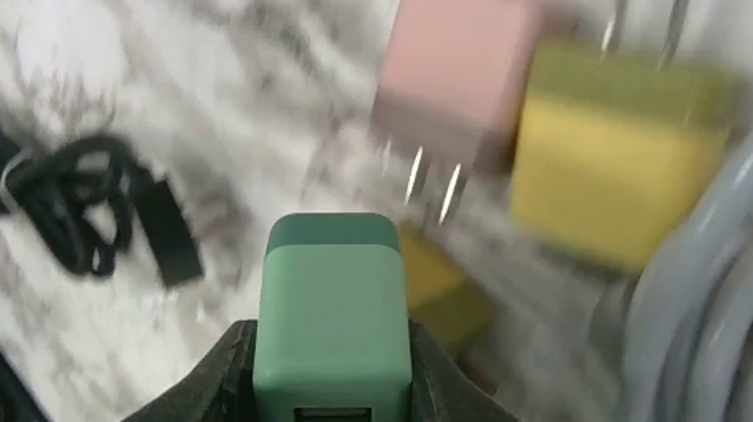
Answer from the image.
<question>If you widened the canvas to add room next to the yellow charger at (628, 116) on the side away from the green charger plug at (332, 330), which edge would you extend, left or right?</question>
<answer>Right.</answer>
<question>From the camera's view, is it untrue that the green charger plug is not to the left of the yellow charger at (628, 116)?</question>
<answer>Yes.</answer>
